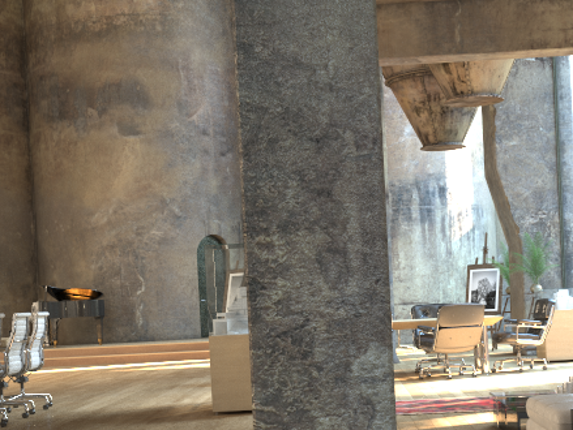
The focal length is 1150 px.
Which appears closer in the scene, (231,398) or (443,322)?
(231,398)

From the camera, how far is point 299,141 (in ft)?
11.8

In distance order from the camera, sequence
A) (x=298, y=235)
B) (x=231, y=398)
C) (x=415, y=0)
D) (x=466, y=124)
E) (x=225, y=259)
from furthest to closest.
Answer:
(x=225, y=259), (x=466, y=124), (x=415, y=0), (x=231, y=398), (x=298, y=235)

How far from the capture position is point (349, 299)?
140 inches

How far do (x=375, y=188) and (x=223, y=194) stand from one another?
73.2ft

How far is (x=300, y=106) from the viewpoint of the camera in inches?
142

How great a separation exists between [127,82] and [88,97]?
923 millimetres

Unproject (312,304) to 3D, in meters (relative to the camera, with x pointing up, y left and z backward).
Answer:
(-0.28, -0.08, -3.56)

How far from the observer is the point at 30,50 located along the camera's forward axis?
2658 centimetres

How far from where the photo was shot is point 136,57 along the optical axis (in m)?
25.2

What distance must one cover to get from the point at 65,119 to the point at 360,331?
2267 centimetres

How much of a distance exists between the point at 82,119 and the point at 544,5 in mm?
15582

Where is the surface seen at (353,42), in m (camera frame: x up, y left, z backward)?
(0.53, -0.21, -3.62)

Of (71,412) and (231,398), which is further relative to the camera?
(71,412)

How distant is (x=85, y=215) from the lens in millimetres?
25170

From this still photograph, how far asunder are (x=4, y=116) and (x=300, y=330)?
78.3 ft

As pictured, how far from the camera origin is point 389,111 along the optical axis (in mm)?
24853

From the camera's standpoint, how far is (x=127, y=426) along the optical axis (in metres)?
9.65

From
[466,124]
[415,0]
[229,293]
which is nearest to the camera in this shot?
[415,0]

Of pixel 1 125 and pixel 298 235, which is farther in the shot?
pixel 1 125

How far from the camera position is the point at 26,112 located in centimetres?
2704

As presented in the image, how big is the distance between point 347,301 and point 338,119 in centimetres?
57

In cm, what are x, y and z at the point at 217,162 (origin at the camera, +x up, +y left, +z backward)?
(115, 153, -2579)
